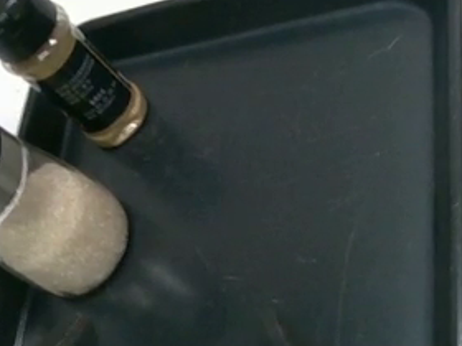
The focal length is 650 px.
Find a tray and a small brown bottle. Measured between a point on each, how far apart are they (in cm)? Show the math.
Tray: pixel (291, 177), depth ≈ 30.7 cm
Small brown bottle: pixel (5, 15), depth ≈ 28.2 cm
Gap across the image ≈ 14.5 cm
Depth gap = 30.7 − 28.2 = 2.5 cm
Total distance = √(gap across the image² + depth gap²) = √(14.5² + 2.5²) = 14.7 cm
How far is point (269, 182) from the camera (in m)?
0.311
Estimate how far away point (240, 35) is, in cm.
35.3
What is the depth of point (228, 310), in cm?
29.5
